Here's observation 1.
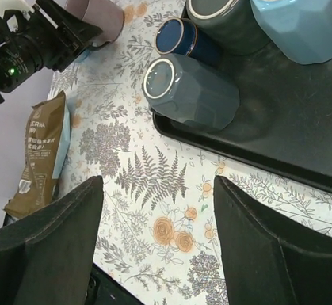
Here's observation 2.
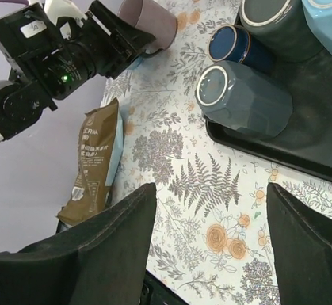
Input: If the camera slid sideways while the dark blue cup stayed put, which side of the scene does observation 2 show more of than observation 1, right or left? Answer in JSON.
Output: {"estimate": "left"}
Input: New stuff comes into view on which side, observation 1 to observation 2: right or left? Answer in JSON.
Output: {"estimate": "left"}
